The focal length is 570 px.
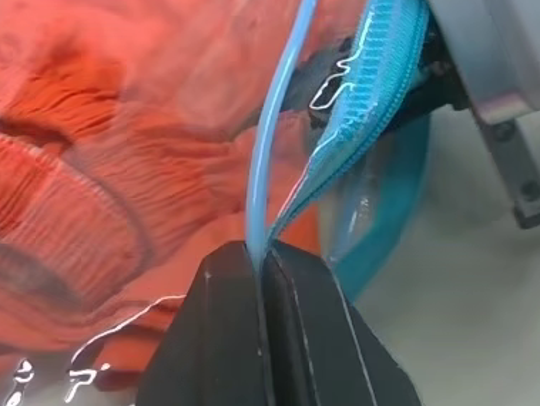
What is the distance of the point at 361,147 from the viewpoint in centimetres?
10.3

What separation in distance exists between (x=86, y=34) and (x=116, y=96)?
0.030 meters

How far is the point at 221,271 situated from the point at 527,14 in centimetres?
7.7

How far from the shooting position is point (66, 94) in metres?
0.174

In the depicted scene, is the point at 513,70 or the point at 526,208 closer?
the point at 513,70

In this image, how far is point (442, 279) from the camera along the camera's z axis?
18.1 centimetres

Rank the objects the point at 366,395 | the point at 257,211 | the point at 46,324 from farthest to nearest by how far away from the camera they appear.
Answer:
the point at 46,324, the point at 257,211, the point at 366,395

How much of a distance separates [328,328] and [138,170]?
0.108 m

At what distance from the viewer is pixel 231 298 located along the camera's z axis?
0.071 metres

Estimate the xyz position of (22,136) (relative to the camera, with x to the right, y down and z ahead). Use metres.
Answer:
(-0.074, -0.020, 0.163)

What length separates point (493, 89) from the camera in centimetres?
12.1

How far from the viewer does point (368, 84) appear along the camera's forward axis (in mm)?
105

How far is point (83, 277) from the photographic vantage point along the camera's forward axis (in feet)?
0.470

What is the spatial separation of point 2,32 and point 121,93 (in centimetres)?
5.1

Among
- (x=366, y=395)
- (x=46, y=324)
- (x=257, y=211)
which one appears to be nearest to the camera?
(x=366, y=395)

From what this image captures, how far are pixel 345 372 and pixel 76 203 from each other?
0.110 metres

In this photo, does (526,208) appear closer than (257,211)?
No

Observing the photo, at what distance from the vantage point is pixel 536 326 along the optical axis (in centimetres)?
17.5

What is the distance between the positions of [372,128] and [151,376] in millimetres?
63

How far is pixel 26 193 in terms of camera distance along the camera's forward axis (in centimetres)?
15.1

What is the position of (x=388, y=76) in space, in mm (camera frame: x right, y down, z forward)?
(22, -24, 108)

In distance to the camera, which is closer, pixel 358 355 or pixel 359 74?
pixel 358 355

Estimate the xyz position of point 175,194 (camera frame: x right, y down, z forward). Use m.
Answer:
(-0.027, -0.002, 0.159)
